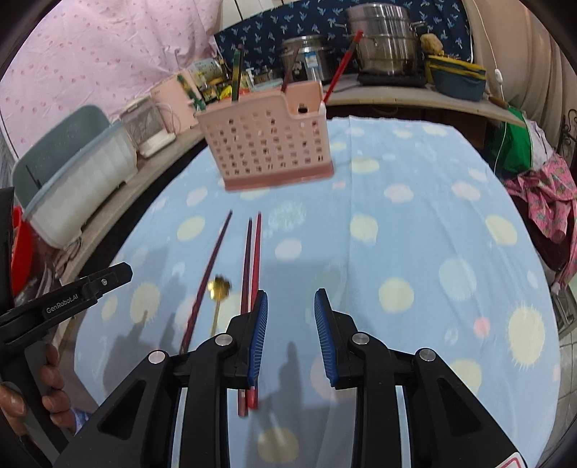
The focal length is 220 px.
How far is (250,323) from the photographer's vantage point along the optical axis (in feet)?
0.29

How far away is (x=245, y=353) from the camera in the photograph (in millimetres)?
71

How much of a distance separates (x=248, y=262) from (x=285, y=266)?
1.82 inches

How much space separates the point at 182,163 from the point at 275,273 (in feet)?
1.65

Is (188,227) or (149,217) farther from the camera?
(149,217)

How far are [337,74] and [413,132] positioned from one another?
254 mm

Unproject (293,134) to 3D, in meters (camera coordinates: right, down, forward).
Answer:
(0.006, -0.139, 0.290)

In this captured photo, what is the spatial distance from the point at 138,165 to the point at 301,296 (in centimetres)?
73.8

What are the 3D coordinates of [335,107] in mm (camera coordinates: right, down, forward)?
(155, -424, 648)

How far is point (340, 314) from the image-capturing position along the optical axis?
0.307ft

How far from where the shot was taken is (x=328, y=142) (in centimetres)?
30.4

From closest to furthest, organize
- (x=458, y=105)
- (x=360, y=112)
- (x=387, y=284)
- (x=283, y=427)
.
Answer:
(x=283, y=427)
(x=387, y=284)
(x=458, y=105)
(x=360, y=112)

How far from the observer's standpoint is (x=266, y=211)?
1.009 feet

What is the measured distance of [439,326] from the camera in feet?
0.48

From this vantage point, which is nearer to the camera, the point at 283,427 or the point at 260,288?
the point at 283,427

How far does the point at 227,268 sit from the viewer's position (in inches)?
10.04

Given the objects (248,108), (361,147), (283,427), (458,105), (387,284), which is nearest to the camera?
(283,427)

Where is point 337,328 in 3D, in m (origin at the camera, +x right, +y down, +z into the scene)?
(0.020, 0.038, 0.084)

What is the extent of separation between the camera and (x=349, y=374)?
0.06 metres

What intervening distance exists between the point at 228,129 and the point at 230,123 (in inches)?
0.41

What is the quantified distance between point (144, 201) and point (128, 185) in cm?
11.7

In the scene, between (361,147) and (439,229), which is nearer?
(439,229)

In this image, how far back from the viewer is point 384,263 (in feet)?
0.68
